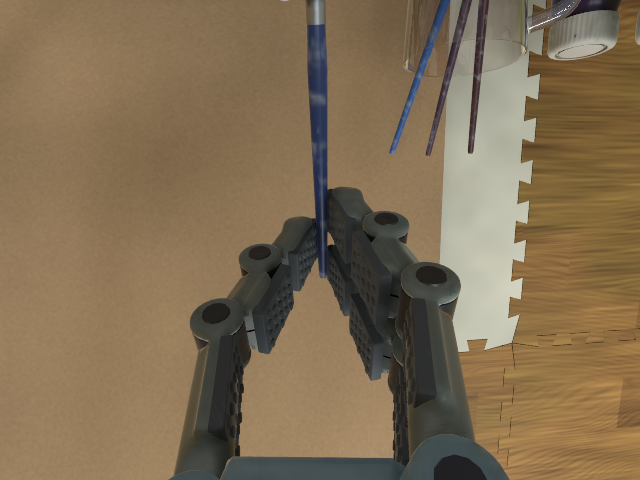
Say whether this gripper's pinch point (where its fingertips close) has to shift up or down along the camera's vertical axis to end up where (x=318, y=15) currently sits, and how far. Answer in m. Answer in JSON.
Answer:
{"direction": "up", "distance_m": 0.065}

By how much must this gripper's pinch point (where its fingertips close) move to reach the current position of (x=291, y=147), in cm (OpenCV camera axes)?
(-3.1, -9.8, 22.7)

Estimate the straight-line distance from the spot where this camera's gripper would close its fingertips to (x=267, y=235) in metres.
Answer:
0.241

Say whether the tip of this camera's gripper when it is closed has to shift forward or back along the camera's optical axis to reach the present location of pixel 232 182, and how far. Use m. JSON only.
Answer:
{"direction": "forward", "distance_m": 0.222}

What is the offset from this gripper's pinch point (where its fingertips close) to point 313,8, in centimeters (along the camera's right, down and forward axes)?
(-0.3, -6.6, -4.6)

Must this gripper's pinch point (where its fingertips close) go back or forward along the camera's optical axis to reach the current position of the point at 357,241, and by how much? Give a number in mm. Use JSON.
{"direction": "back", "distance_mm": 37}

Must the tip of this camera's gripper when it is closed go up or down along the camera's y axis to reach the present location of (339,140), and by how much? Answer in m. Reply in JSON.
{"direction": "up", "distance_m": 0.107}

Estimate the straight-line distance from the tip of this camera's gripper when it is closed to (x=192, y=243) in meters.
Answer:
0.261

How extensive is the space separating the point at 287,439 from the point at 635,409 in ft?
1.675

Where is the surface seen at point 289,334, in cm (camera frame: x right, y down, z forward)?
(-3.4, 10.6, 40.4)

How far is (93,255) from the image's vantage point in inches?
14.39

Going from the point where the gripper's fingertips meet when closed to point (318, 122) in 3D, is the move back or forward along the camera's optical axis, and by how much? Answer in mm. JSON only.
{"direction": "back", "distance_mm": 28}

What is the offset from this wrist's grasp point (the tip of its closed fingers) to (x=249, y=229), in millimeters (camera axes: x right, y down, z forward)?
(-75, -13, 230)

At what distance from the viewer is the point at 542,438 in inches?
20.17

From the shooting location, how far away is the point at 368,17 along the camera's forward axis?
0.352 meters

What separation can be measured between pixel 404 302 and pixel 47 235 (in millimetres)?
394

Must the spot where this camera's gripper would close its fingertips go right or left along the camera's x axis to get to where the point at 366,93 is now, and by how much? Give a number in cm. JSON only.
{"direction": "right", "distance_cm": 4.6}

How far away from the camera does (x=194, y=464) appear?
0.072m

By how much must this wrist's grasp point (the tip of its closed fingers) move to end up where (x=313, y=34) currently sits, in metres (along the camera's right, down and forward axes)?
(-0.003, -0.061, -0.042)

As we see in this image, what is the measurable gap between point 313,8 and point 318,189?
0.056m
